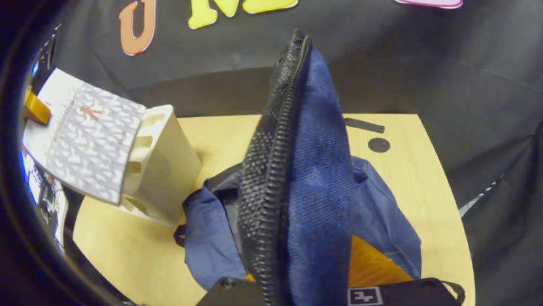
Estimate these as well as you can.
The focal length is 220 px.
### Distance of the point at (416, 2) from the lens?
Roughly 29.4 centimetres.

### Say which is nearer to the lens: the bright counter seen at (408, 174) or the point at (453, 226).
Pretty sure it's the point at (453, 226).

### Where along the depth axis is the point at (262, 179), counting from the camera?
Close to 6.2 centimetres.

